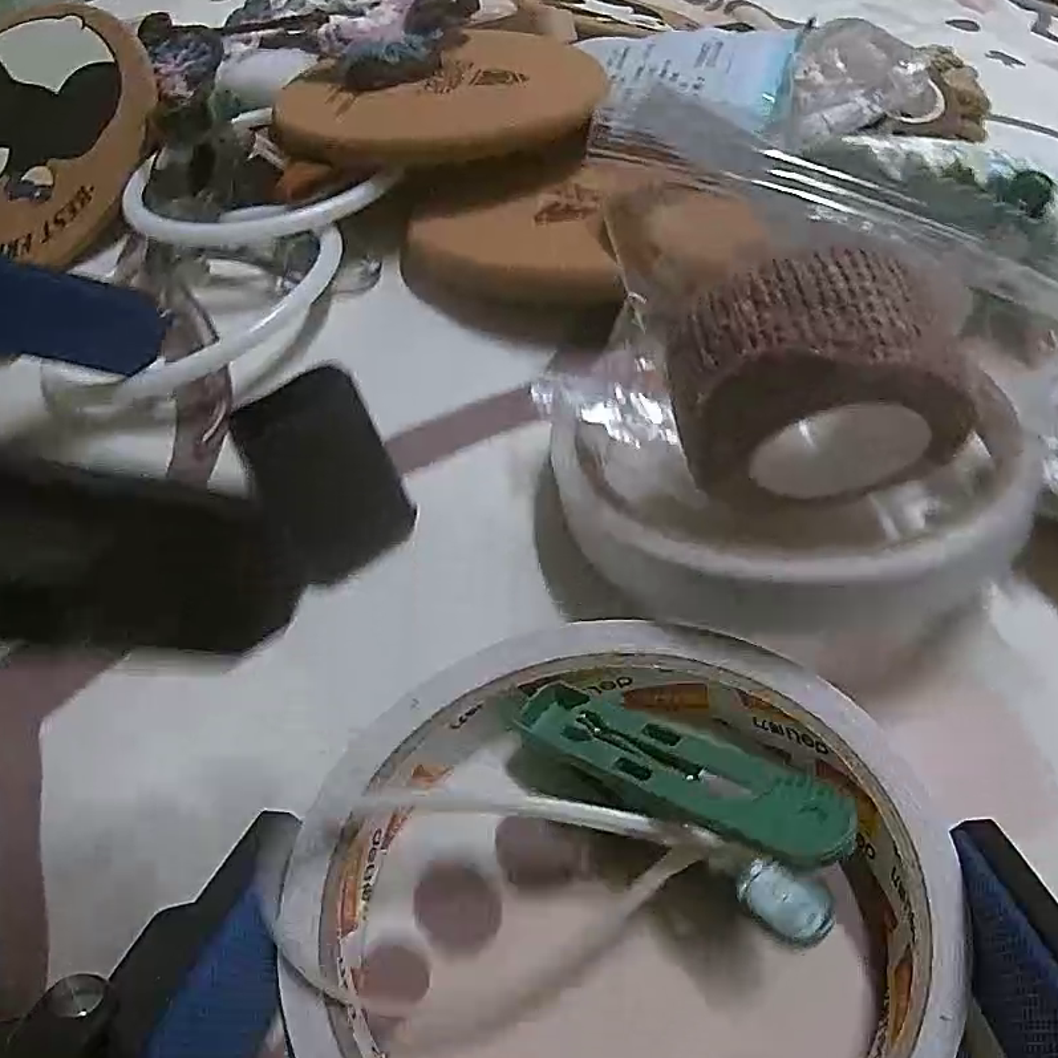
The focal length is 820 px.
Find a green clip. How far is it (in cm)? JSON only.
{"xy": [672, 773], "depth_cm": 10.9}
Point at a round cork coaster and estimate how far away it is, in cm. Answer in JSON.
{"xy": [494, 96], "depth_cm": 18.4}
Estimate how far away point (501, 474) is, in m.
0.149
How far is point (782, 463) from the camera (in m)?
0.111
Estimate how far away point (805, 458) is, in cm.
11.1
